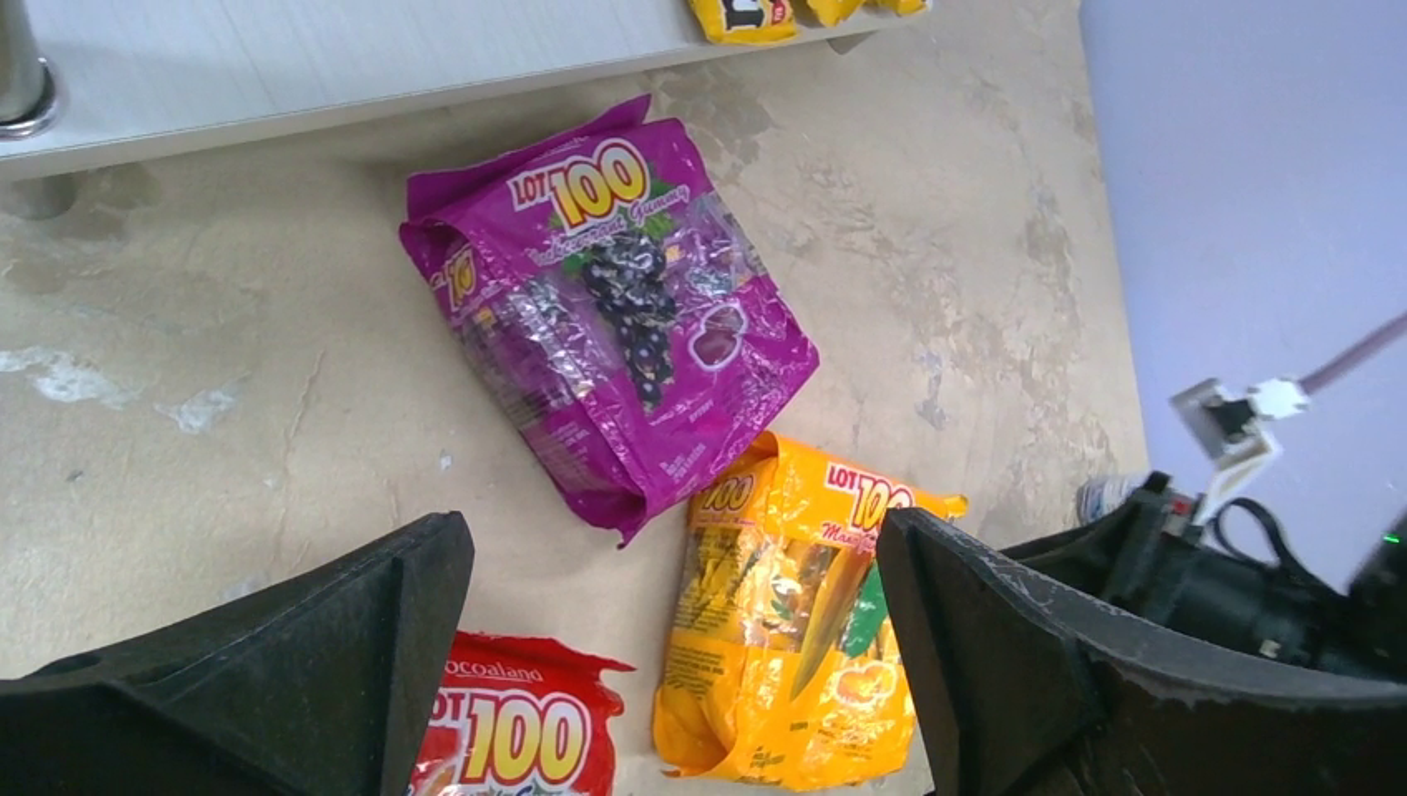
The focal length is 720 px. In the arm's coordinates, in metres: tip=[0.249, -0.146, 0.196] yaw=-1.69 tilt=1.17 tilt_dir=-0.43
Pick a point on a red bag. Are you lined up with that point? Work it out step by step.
Red bag: pixel (515, 742)
Going straight down, the gripper lands at: (427, 548)
Offset right in the picture ≈ 0.014 m
Offset up in the picture ≈ -0.063 m
Picture right, in the arm's axes = (cos(yaw), sin(yaw)) = (cos(-1.69), sin(-1.69)) = (-0.119, -0.993)
Picture up, in the arm's axes = (-sin(yaw), cos(yaw)) = (0.993, -0.119)
Move = offset right × picture right + offset up × picture up = 0.014 × (-0.119, -0.993) + (-0.063) × (0.993, -0.119) = (-0.064, -0.006) m
Goal = tip + move = (0.249, -0.146) + (-0.064, -0.006) = (0.185, -0.152) m
Distance to move = √((-0.064)² + (-0.006)²) = 0.064 m
Lined up (within 0.02 m)? 0.064 ≥ 0.02, so no
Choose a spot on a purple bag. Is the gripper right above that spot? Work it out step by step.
Purple bag: pixel (642, 355)
Going straight down, the gripper lands at: (427, 548)
Offset right in the picture ≈ 0.072 m
Offset up in the picture ≈ 0.084 m
Picture right, in the arm's axes = (cos(yaw), sin(yaw)) = (cos(-1.69), sin(-1.69)) = (-0.119, -0.993)
Picture up, in the arm's axes = (-sin(yaw), cos(yaw)) = (0.993, -0.119)
Move = offset right × picture right + offset up × picture up = 0.072 × (-0.119, -0.993) + 0.084 × (0.993, -0.119) = (0.075, -0.081) m
Goal = tip + move = (0.249, -0.146) + (0.075, -0.081) = (0.324, -0.227) m
Distance to move = √(0.075² + (-0.081)²) = 0.110 m
Lined up (within 0.02 m)? 0.110 ≥ 0.02, so no
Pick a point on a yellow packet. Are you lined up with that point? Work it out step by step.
Yellow packet: pixel (783, 708)
Going straight down, the gripper lands at: (427, 548)
Offset right in the picture ≈ 0.151 m
Offset up in the picture ≈ -0.069 m
Picture right, in the arm's axes = (cos(yaw), sin(yaw)) = (cos(-1.69), sin(-1.69)) = (-0.119, -0.993)
Picture up, in the arm's axes = (-sin(yaw), cos(yaw)) = (0.993, -0.119)
Move = offset right × picture right + offset up × picture up = 0.151 × (-0.119, -0.993) + (-0.069) × (0.993, -0.119) = (-0.086, -0.142) m
Goal = tip + move = (0.249, -0.146) + (-0.086, -0.142) = (0.163, -0.288) m
Distance to move = √((-0.086)² + (-0.142)²) = 0.166 m
Lined up (within 0.02 m)? 0.166 ≥ 0.02, so no
